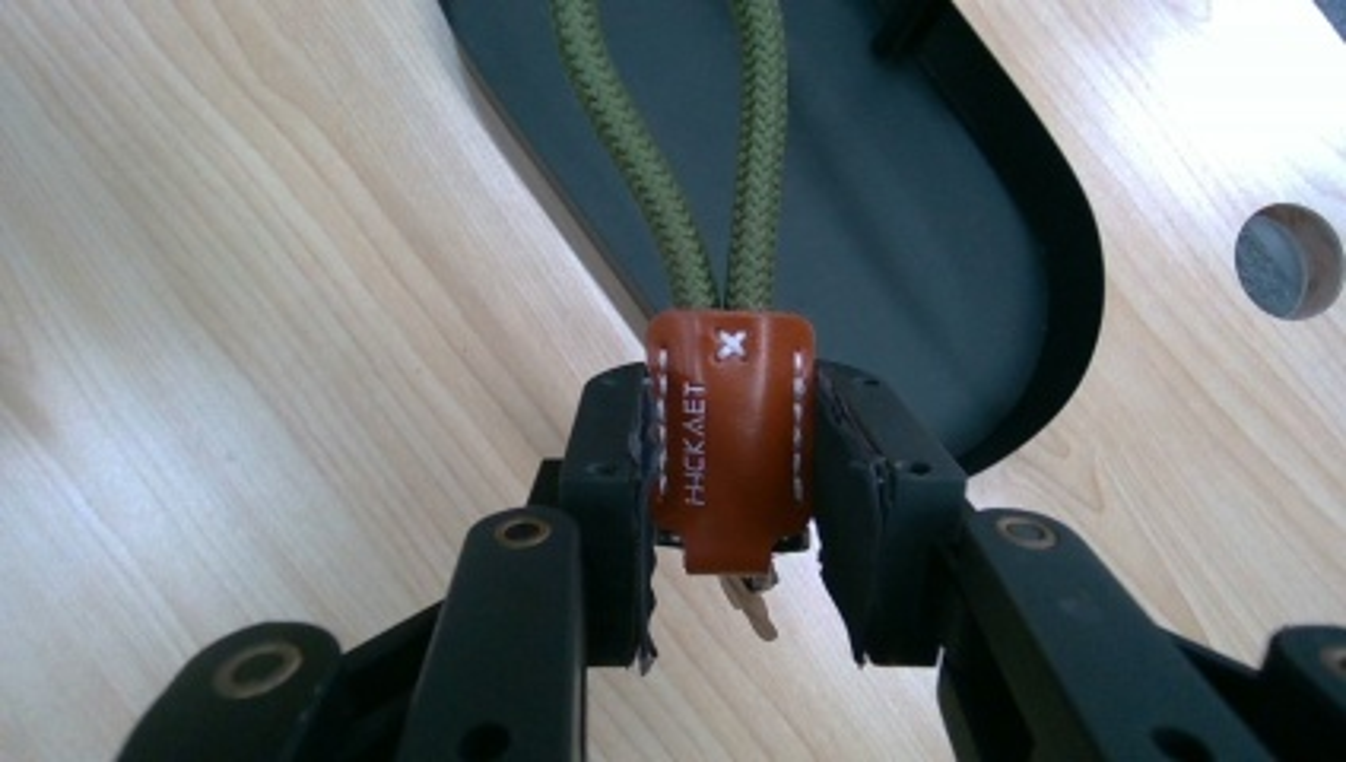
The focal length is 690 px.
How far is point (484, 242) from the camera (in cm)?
25.6
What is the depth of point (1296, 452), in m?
0.279
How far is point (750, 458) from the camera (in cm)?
9.6
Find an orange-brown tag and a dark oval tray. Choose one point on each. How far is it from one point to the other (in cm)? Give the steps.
Orange-brown tag: pixel (731, 357), depth ≈ 9.5 cm
Dark oval tray: pixel (941, 258), depth ≈ 27.0 cm
Gap across the image ≈ 10.7 cm
Depth gap = 27.0 − 9.5 = 17.5 cm
Distance = √(gap across the image² + depth gap²) = √(10.7² + 17.5²) = 20.5 cm
